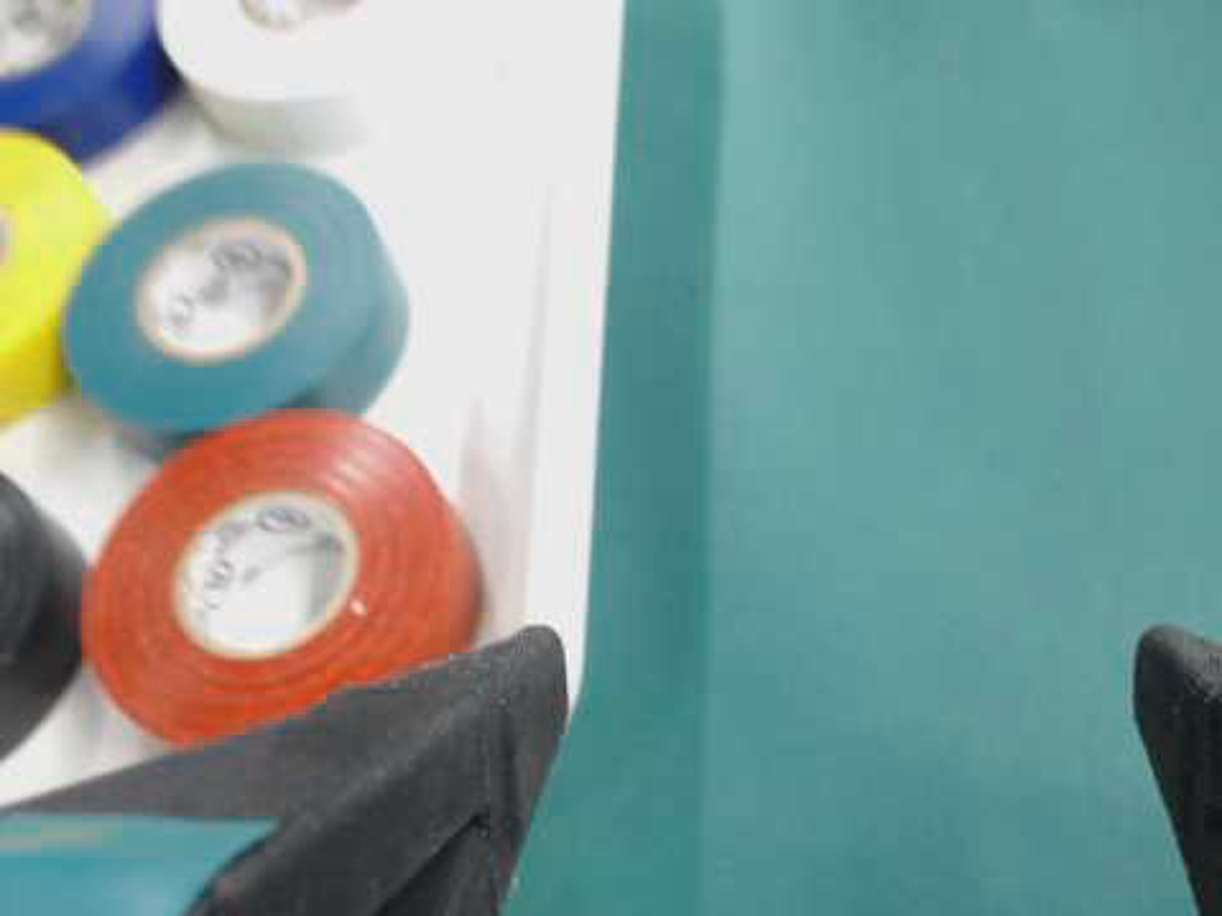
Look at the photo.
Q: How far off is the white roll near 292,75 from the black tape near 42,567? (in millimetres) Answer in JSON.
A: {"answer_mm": 132}
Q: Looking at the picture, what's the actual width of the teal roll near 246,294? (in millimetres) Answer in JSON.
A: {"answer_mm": 72}
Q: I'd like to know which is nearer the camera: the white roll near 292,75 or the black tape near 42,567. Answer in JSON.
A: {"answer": "black tape"}
